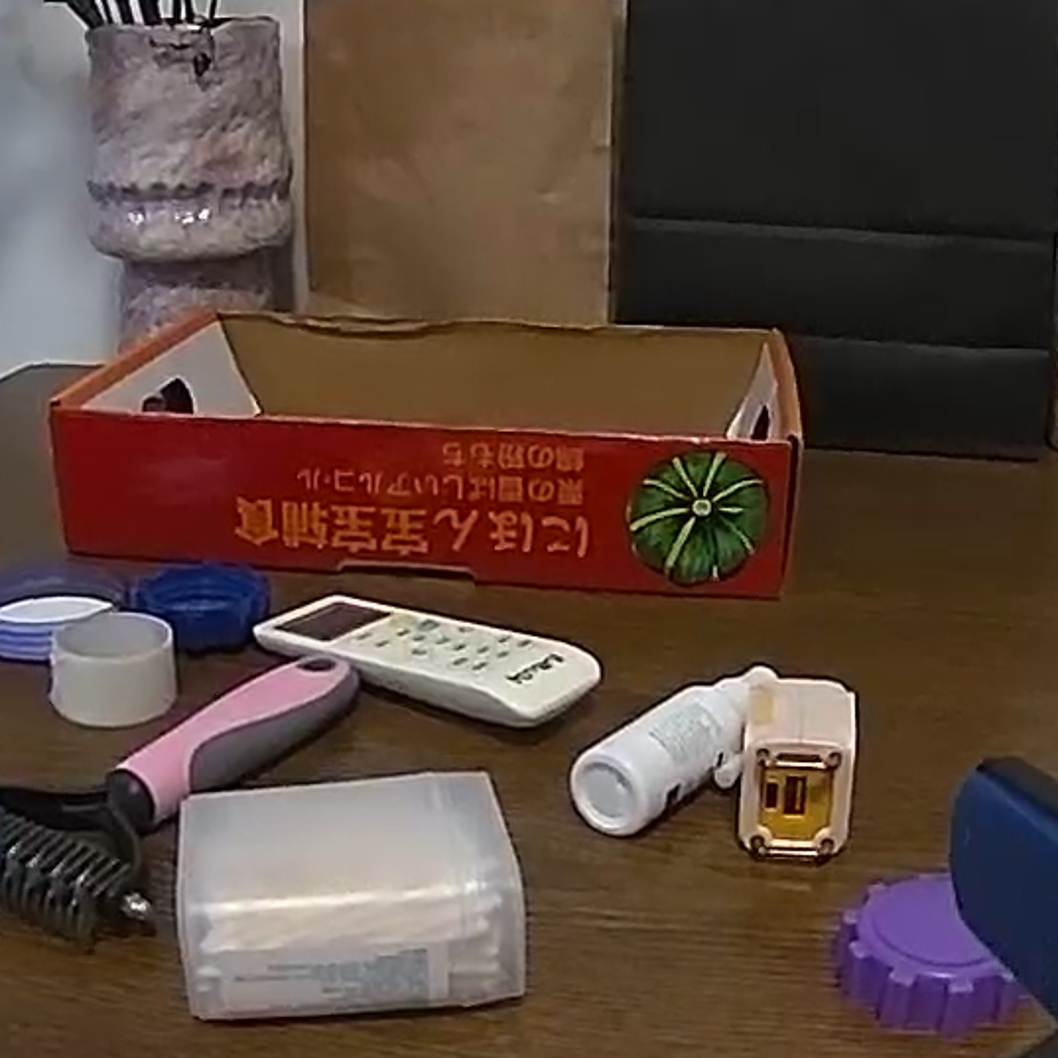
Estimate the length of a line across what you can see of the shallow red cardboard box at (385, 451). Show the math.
Real span ≈ 31.9 cm
Edges: (53, 440), (797, 465)
Apparent span = √((797 − 53)² + (465 − 440)²) = 744 px
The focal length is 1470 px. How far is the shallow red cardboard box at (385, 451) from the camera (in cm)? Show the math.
Depth = focal length × real span ÷ apparent span = 1470 × 31.9 ÷ 744 = 63.0 cm
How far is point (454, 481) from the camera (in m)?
0.606
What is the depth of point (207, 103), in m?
0.854
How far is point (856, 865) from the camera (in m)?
0.407
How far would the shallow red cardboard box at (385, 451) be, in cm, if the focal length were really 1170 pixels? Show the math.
Depth = focal length × real span ÷ apparent span = 1170 × 31.9 ÷ 744 = 50.2 cm
